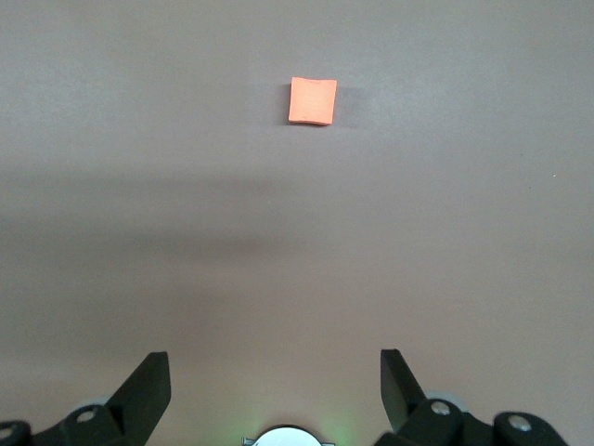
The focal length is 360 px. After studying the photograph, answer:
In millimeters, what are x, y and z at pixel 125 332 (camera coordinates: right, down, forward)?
(-326, 202, 669)

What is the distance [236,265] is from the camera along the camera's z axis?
0.629m

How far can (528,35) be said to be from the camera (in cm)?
52.3

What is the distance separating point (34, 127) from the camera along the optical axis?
581 mm

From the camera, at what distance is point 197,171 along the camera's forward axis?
1.937 ft

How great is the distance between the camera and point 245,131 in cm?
57.2

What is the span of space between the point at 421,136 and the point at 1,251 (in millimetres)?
754

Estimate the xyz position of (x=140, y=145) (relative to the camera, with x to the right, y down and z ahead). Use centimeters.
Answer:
(-25.9, -12.9, 58.3)

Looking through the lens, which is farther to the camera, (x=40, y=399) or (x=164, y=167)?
(x=40, y=399)

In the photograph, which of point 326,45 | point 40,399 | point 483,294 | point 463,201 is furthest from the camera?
point 40,399

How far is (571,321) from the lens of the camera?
635 millimetres

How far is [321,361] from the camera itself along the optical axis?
67.2 cm

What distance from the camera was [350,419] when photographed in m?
0.704

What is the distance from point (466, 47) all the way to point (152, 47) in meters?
0.474

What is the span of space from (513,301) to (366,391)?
316 millimetres

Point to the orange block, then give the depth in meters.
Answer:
(313,99), 0.516 meters

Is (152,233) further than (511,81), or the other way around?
(152,233)

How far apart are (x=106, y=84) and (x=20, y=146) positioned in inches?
7.25
